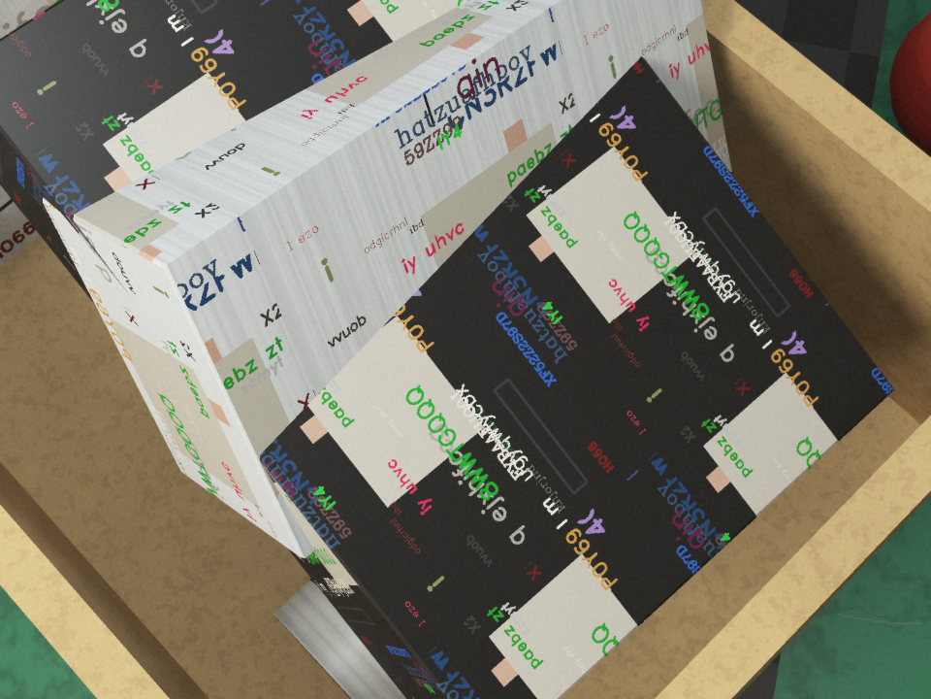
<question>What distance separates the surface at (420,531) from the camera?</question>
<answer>about 0.368 meters</answer>
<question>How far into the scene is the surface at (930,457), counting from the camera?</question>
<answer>about 0.383 meters</answer>
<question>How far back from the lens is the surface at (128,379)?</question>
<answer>about 0.527 meters</answer>
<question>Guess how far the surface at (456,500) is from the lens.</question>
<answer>about 0.371 meters</answer>
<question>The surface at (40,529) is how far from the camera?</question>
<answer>about 0.438 meters</answer>
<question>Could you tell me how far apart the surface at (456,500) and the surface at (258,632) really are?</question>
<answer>about 0.150 meters</answer>
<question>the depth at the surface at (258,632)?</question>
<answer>about 0.493 meters</answer>
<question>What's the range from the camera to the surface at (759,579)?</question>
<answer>about 0.492 meters</answer>
